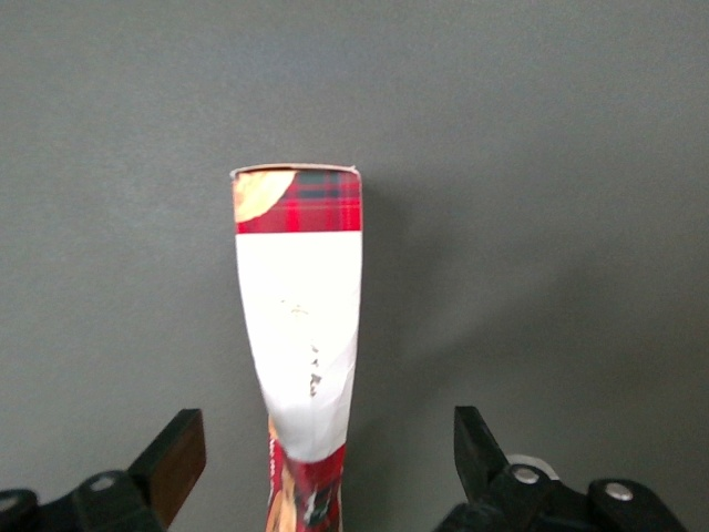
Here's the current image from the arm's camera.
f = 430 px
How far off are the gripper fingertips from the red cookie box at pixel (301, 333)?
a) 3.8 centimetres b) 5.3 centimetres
b)
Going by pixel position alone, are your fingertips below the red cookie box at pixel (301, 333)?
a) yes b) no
a)
